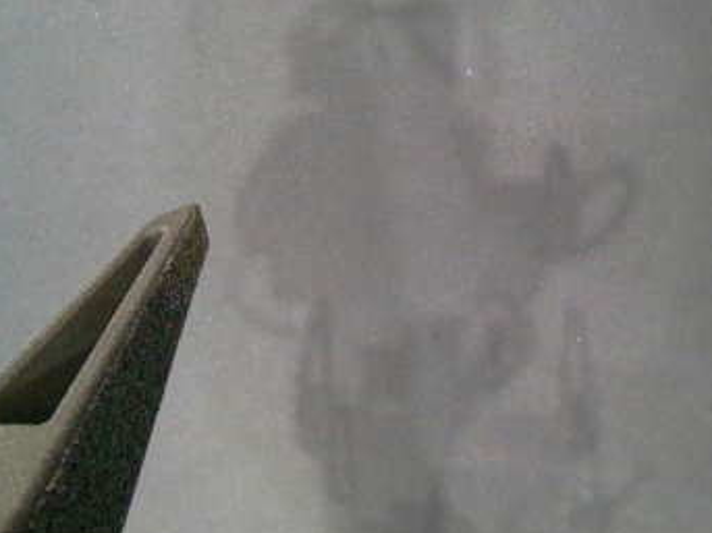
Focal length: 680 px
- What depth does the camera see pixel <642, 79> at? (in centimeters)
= 24.4
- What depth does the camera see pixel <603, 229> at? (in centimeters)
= 26.5
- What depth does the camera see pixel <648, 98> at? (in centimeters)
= 24.6
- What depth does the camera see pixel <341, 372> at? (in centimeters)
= 29.3
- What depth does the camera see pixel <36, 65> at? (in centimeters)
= 25.1
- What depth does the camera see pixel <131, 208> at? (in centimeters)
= 26.9
